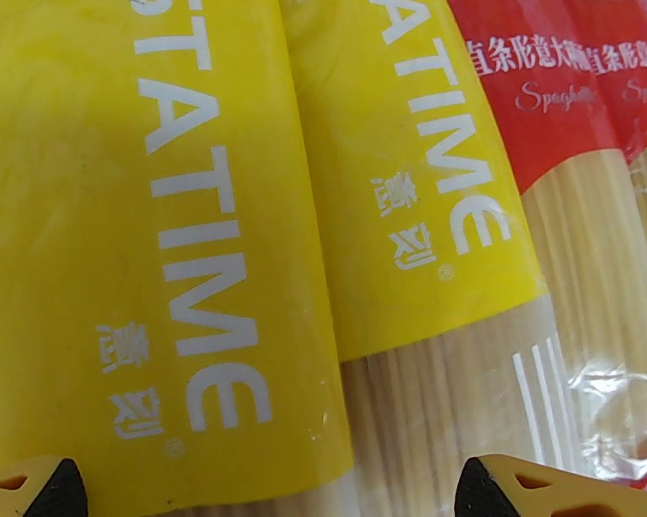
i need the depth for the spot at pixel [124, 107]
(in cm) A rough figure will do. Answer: 11 centimeters
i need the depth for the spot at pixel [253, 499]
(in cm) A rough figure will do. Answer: 10 centimeters
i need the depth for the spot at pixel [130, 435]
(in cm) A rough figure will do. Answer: 10 centimeters
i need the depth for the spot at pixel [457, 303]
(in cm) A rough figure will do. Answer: 13 centimeters
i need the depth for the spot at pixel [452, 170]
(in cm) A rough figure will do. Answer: 13 centimeters
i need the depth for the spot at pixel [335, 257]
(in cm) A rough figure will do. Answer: 13 centimeters
